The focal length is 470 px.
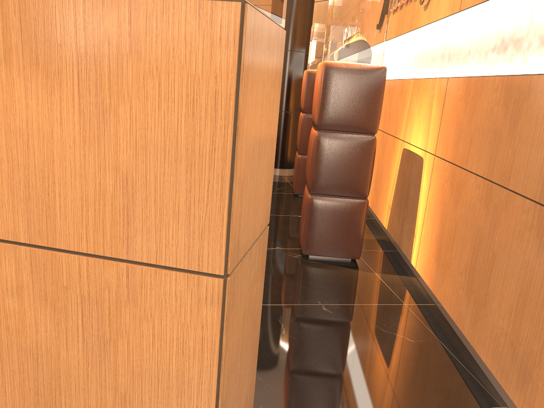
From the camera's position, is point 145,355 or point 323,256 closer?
point 145,355

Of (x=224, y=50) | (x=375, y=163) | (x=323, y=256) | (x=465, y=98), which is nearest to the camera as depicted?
(x=224, y=50)

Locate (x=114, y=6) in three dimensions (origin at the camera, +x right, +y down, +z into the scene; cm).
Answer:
(-29, -36, 86)

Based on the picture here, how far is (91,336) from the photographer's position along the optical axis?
103cm

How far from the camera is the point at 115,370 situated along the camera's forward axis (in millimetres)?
1043

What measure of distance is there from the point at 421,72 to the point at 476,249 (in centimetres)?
179

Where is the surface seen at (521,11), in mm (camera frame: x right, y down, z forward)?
(1169, -900, 2208)

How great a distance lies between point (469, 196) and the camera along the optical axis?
2.60 metres

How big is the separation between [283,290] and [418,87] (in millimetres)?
1942

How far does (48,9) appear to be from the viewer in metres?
0.88

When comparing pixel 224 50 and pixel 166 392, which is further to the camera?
pixel 166 392

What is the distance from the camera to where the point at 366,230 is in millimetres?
4603

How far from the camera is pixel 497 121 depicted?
2342 millimetres

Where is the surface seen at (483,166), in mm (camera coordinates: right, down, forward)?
(1102, -198, 2452)

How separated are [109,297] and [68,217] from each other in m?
0.19

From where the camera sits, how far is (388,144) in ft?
14.9

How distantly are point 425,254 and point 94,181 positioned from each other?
2697mm

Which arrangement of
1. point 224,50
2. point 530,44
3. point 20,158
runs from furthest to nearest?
1. point 530,44
2. point 20,158
3. point 224,50

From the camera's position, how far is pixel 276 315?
2.76 m

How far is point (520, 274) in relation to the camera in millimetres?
2014

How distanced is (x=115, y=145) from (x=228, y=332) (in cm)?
45

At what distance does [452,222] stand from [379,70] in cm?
122

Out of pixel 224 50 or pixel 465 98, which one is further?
pixel 465 98
